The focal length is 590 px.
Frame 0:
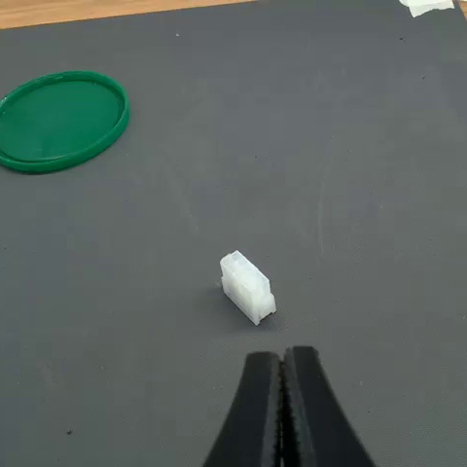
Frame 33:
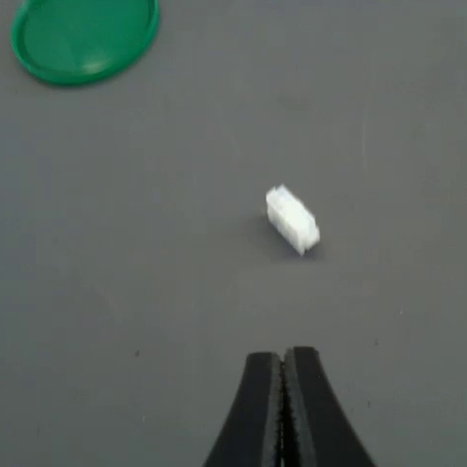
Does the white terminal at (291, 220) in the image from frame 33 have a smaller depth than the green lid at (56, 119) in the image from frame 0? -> yep
